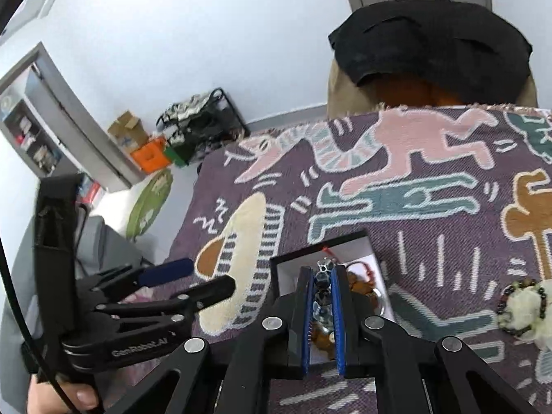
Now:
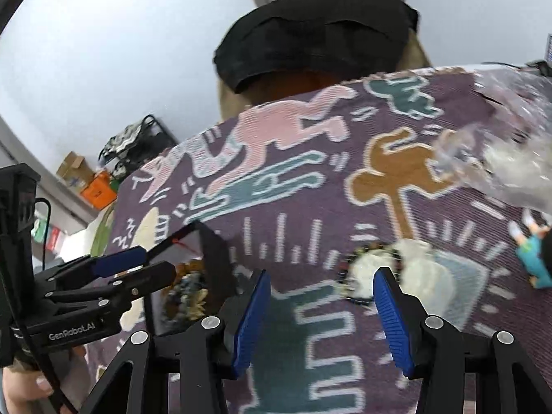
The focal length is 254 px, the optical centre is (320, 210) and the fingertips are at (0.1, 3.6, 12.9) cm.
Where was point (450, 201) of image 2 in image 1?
out of view
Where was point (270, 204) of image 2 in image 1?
[426, 222]
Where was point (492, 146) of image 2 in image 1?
out of view
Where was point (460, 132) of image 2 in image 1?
out of view
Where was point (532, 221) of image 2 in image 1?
out of view
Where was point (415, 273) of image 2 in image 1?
out of view
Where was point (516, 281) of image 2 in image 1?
out of view
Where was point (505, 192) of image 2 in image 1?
out of view
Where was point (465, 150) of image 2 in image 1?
out of view
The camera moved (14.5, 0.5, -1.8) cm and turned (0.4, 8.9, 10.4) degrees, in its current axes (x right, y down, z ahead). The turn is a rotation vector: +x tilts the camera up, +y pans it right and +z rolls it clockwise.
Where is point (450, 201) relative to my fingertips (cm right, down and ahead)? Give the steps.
Same point in image 1: out of view, so can't triangulate
Depth by eye ~ 25.3 cm
Right of the camera ~ 14.3 cm
Down from the camera ~ -1.0 cm
Offset = (right, down, depth) - fingertips = (14.3, -1.0, 25.3) - (0.1, 3.6, 12.9) = (14.2, -4.6, 12.4) cm
Between the fingers? no
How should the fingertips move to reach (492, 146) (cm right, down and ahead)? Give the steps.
Same point in image 1: out of view, so can't triangulate
Depth by eye ~ 23.8 cm
Right of the camera ~ 20.0 cm
Down from the camera ~ -7.3 cm
Offset = (right, down, depth) - fingertips = (20.0, -7.3, 23.8) - (0.1, 3.6, 12.9) = (19.9, -10.9, 10.9) cm
Between the fingers? no
